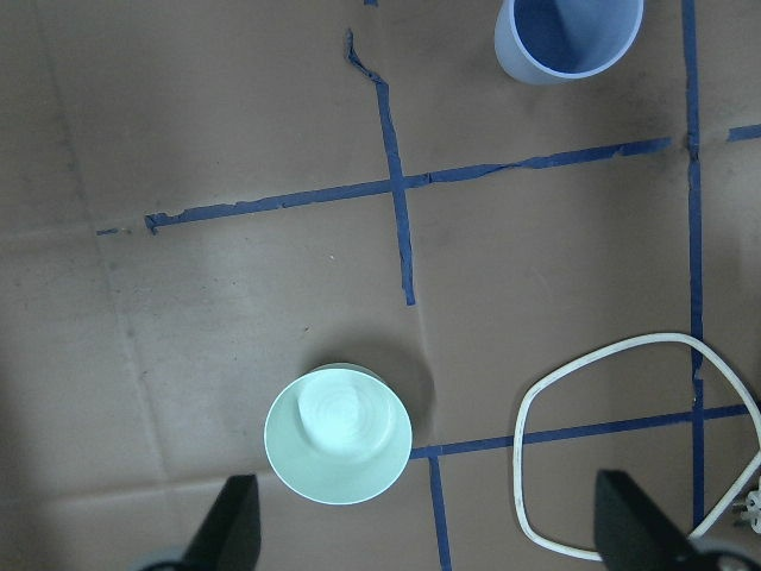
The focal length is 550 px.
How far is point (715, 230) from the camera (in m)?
0.448
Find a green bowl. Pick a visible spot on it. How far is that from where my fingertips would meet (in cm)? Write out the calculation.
Where the fingertips would meet: pixel (424, 488), depth ≈ 16.0 cm
Green bowl: pixel (339, 434), depth ≈ 48.6 cm
Ahead = object depth - fingertip depth = 48.6 - 16.0 = 32.6 cm
Right of the fingertips ≈ -5.3 cm
Down from the fingertips ≈ 7.5 cm
Straight-line distance = √(ahead² + right² + down²) = √(32.6² + (-5.3)² + 7.5²) = 33.9 cm
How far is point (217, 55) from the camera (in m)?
0.420
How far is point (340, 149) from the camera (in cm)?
43.5
